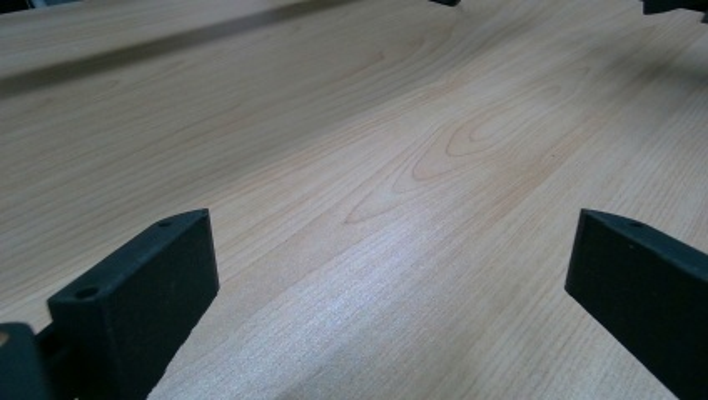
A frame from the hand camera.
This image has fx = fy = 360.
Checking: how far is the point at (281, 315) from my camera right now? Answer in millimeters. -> Roughly 186 mm from the viewpoint.
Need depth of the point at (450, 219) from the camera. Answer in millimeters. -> I'd say 236 mm.
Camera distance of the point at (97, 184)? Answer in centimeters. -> Roughly 26.4 cm from the viewpoint.
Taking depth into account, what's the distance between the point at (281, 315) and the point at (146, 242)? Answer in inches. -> It's about 4.9 in.
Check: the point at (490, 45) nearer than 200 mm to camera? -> Nope
